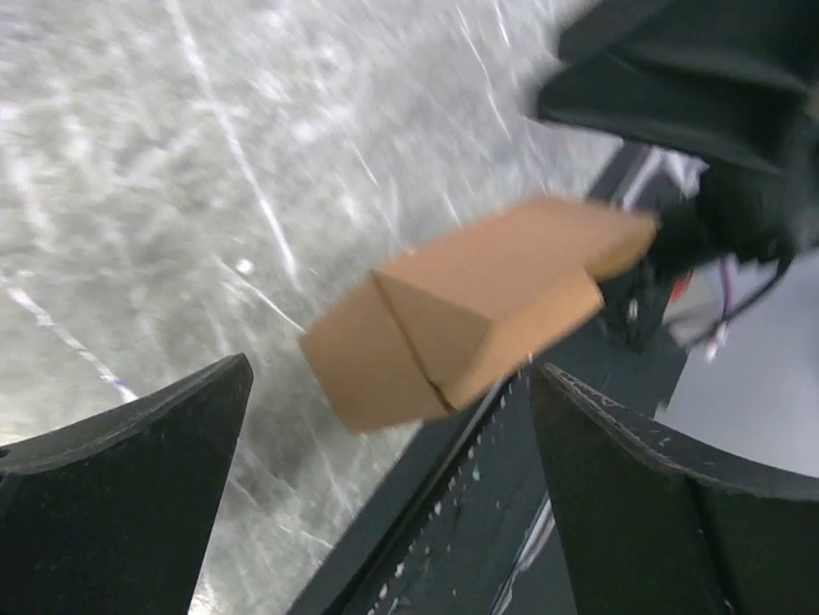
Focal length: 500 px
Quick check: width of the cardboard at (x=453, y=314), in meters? 0.059 m
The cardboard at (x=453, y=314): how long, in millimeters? 164 mm
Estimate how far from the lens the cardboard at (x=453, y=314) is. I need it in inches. 6.4 in
